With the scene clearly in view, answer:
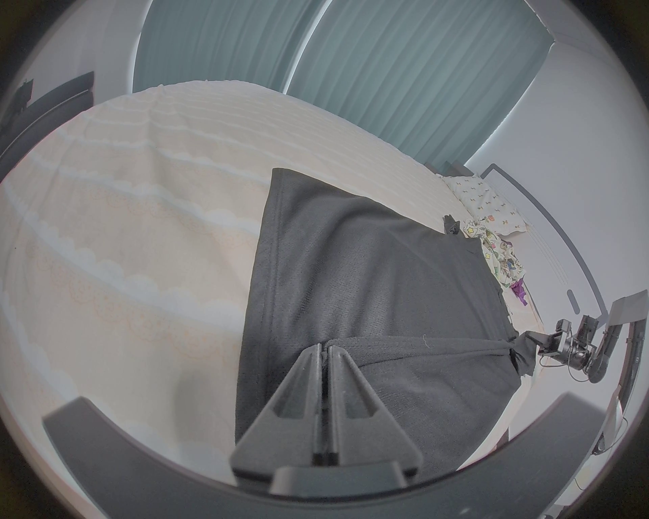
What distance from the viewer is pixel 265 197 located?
16.6 cm

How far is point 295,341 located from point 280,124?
1.453 ft

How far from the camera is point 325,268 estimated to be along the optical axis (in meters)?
0.138

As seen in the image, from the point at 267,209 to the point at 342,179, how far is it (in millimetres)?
169

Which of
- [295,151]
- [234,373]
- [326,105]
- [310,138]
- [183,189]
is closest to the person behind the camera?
[234,373]

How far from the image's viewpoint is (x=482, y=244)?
0.454 m

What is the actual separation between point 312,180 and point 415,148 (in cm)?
173.3

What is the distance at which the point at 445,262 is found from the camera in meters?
0.248

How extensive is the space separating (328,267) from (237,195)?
4.31 inches

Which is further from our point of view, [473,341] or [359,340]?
[473,341]

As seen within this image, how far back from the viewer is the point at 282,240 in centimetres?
13.7

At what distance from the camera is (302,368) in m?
0.067

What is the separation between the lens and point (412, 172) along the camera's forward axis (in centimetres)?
67.9

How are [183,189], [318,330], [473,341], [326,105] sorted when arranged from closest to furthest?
[318,330] < [183,189] < [473,341] < [326,105]

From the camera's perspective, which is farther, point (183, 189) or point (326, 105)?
point (326, 105)

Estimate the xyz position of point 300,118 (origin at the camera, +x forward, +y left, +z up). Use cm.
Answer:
(46.2, 7.4, 44.8)

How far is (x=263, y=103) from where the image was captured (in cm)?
43.5

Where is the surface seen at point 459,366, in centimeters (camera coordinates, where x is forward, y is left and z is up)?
(13.4, -13.8, -10.9)

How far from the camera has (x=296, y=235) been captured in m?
0.145

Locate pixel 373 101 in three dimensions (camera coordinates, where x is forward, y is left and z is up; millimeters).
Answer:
(1057, -387, 1236)

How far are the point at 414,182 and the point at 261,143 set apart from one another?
0.520 m

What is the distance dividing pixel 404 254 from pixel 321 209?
0.113 meters

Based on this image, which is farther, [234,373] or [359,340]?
[359,340]
